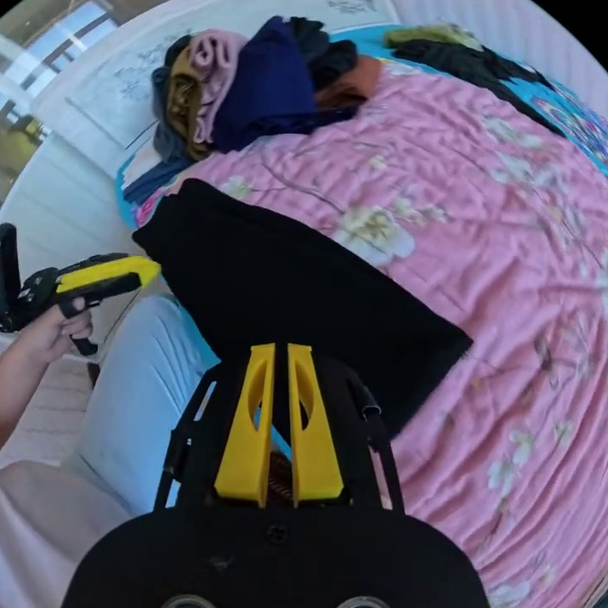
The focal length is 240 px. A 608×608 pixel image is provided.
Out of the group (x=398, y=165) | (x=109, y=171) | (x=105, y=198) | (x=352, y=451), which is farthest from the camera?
(x=105, y=198)

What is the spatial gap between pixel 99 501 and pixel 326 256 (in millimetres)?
373

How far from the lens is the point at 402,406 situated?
0.546 ft

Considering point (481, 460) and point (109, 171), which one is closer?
point (481, 460)

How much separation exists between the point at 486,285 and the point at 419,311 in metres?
0.102

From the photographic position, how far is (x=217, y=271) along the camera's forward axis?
275mm

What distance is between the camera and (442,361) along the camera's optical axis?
16.7 cm

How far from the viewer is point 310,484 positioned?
5.3cm

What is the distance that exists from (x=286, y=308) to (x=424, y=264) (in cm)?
15.3

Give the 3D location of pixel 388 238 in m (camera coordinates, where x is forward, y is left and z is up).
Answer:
(0.259, -0.094, 0.075)

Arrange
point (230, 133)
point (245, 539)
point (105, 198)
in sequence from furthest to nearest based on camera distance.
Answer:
1. point (105, 198)
2. point (230, 133)
3. point (245, 539)

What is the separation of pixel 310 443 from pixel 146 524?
5.2 cm

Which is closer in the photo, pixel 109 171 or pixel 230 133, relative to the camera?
pixel 230 133

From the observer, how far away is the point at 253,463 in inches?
2.26

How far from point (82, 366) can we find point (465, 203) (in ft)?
6.083

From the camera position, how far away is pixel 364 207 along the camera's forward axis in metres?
0.285

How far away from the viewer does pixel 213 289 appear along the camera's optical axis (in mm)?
269

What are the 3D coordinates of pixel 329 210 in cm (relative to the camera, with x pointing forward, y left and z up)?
(29.8, -3.3, 12.0)

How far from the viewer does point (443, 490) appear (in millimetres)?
153

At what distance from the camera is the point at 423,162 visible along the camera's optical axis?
29.8 centimetres

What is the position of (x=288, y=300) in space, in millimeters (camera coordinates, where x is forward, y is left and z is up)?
(232, 15, 4)

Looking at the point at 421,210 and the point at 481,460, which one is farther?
the point at 421,210

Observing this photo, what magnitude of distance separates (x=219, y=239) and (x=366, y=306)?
20.3 centimetres
